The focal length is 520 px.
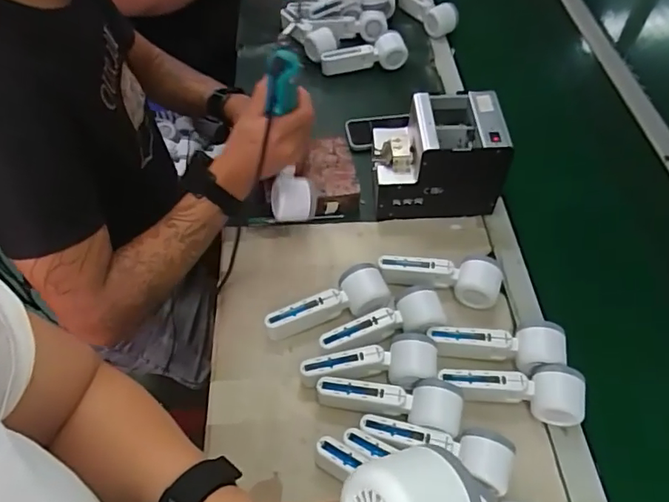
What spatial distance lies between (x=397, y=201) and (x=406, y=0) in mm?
553

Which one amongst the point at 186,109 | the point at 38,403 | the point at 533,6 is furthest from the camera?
the point at 533,6

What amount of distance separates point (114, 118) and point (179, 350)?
367mm

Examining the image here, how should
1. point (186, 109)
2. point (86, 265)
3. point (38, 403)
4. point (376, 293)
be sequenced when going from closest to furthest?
point (38, 403), point (86, 265), point (376, 293), point (186, 109)

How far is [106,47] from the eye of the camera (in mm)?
645

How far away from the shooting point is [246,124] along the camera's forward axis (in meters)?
0.588

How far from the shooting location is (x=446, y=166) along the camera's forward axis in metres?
0.706

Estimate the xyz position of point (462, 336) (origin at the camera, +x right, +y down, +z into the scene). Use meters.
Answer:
(0.159, 0.106, 0.641)

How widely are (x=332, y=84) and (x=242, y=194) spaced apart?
1.483 ft

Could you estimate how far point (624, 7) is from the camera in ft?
4.160

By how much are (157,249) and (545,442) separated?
19.72 inches

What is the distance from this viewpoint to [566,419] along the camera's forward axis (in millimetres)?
582

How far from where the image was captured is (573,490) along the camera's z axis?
1.872 ft

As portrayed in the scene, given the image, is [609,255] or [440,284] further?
[609,255]

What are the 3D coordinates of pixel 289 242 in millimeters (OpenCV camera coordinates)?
(-67, -13, 769)

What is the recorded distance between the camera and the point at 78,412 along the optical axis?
34.5 centimetres

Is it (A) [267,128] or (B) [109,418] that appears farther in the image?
(A) [267,128]

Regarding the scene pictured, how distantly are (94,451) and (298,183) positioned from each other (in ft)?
1.523

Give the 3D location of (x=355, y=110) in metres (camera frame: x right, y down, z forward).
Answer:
(0.041, -0.274, 1.007)

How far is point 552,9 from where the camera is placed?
1232 mm

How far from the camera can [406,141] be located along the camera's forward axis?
0.748 metres

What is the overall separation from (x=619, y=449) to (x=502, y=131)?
486 millimetres

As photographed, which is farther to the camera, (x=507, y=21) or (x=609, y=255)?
(x=507, y=21)
